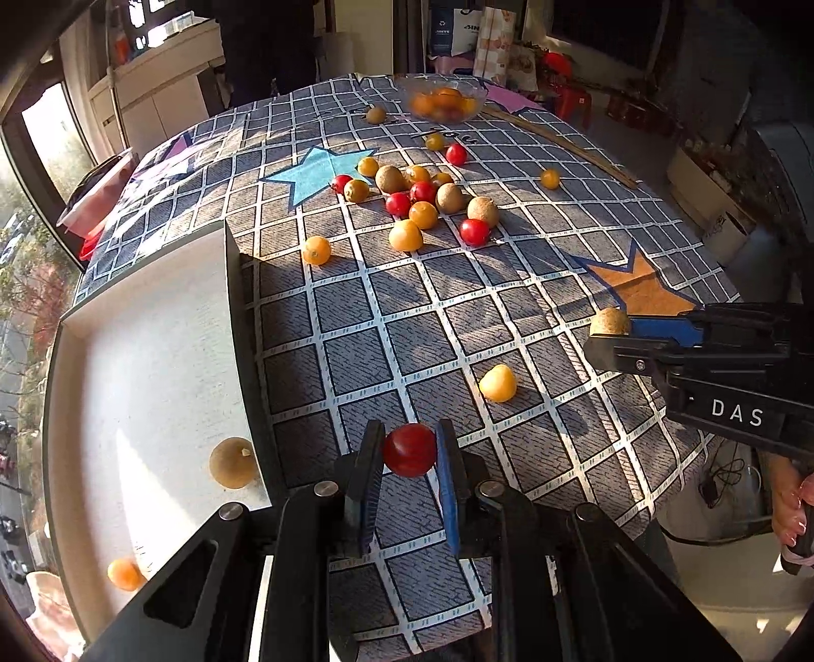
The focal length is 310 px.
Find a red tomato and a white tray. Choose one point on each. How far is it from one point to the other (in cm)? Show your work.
Red tomato: at (408, 451), depth ≈ 10.9 cm
White tray: at (145, 378), depth ≈ 16.6 cm
Offset in the image plane ≈ 19.1 cm
Depth offset = 16.6 - 10.9 = 5.7 cm
Total distance = √(offset in the image plane² + depth offset²) = √(19.1² + 5.7²) = 19.9 cm
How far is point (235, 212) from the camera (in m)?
0.25
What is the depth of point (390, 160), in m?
0.29
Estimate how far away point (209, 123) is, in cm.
38.7
